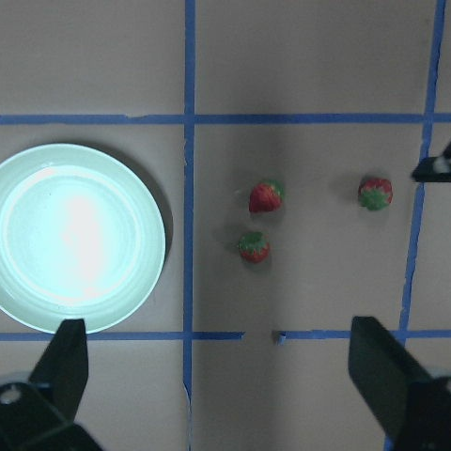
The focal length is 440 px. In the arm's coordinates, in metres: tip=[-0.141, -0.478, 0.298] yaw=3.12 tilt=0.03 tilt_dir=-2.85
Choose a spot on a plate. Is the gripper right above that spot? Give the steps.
Plate: at (64, 227)
Going straight down, the gripper lands at: (196, 203)
Gap right in the image ≈ -0.137 m
Gap up in the image ≈ -0.022 m
Image right, in the arm's axes = (cos(yaw), sin(yaw)) = (cos(3.12), sin(3.12)) = (-1.000, 0.022)
Image up, in the arm's axes = (-sin(yaw), cos(yaw)) = (-0.022, -1.000)
Move = gap right × image right + gap up × image up = -0.137 × (-1.000, 0.022) + (-0.022) × (-0.022, -1.000) = (0.137, 0.019) m
Goal = tip + move = (-0.141, -0.478) + (0.137, 0.019) = (-0.004, -0.459) m
Distance to move = √(0.137² + 0.019²) = 0.138 m
Lined up (within 0.02 m)? 0.138 ≥ 0.02, so no
